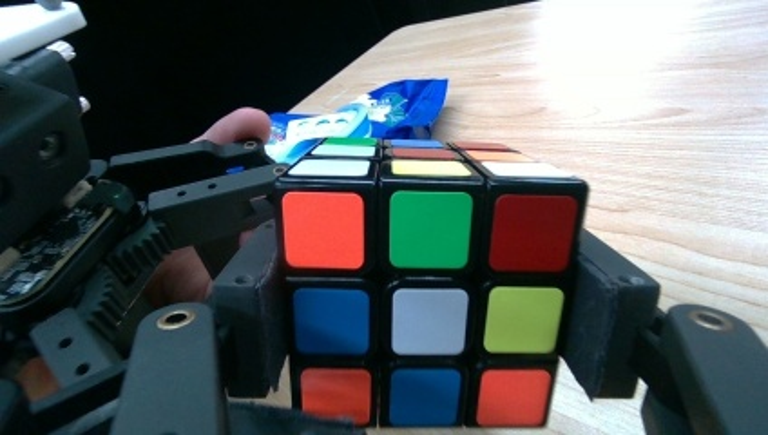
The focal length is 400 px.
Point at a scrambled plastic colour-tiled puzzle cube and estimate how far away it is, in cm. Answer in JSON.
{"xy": [430, 225], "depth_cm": 7.2}
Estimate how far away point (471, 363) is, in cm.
8.1
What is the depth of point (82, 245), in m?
0.12
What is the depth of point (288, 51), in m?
1.19
